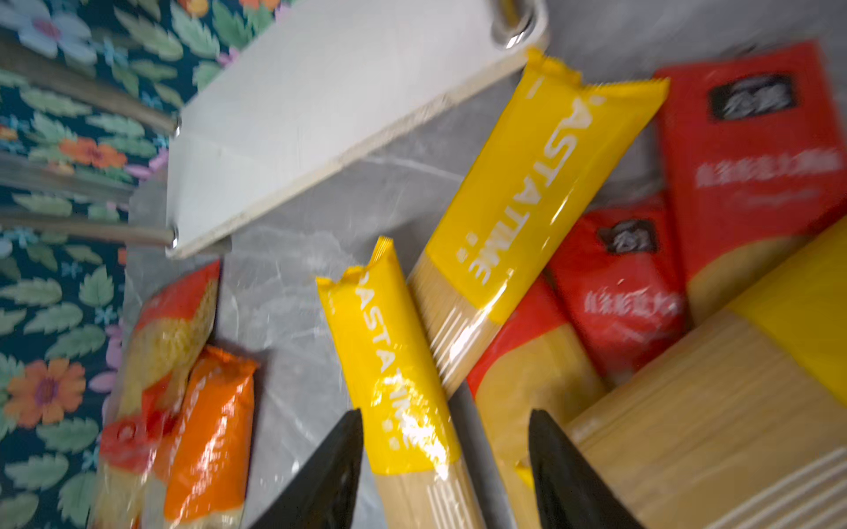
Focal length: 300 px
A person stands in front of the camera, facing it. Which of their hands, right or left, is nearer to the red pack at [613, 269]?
Left.
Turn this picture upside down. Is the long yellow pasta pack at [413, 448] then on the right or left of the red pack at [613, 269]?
Right.
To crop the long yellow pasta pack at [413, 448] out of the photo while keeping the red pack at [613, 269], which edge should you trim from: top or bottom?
Bottom.
